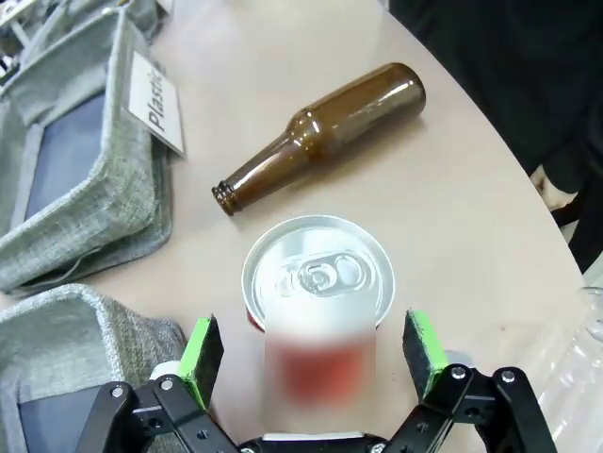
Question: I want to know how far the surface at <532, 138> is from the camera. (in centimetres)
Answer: 34.4 cm

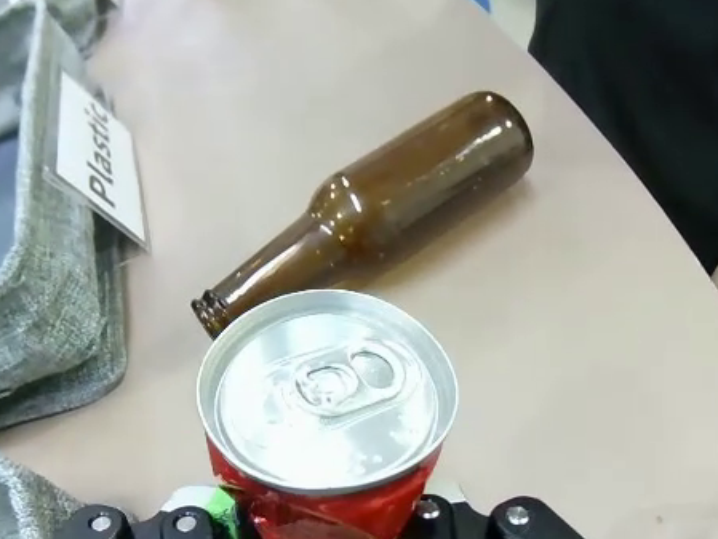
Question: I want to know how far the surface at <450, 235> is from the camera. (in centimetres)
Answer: 31.1 cm

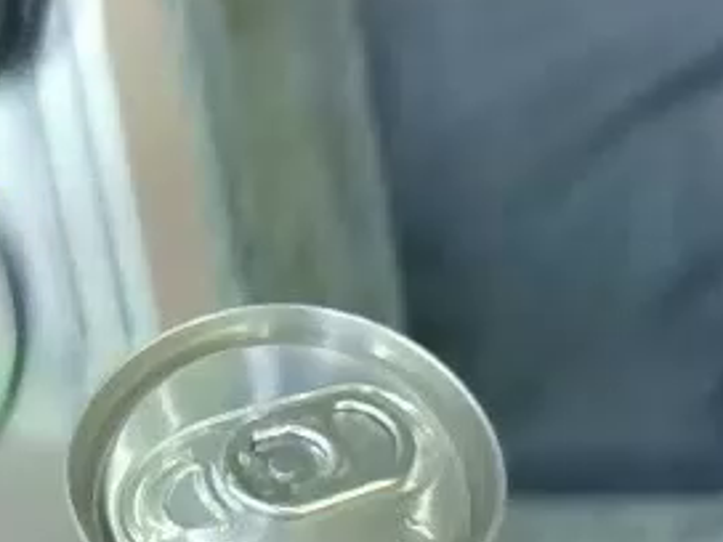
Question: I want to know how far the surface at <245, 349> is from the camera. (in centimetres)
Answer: 12.6 cm

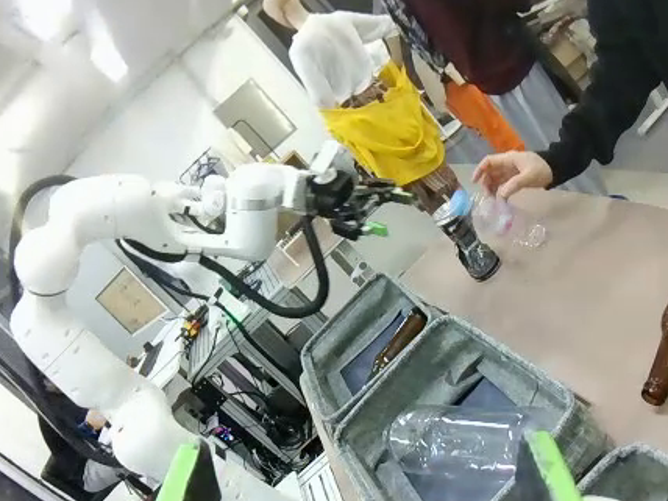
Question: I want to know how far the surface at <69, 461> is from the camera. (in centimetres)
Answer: 270.5 cm

